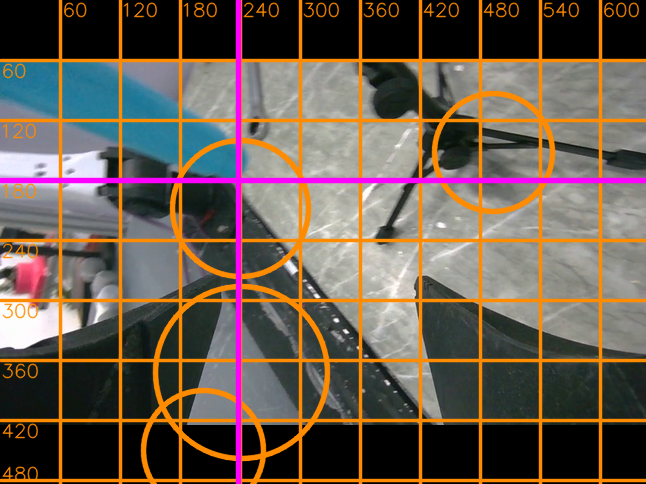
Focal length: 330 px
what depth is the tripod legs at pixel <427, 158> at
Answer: Maybe 25.0 centimeters.
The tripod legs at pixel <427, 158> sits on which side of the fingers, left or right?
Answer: Going by the photo, right.
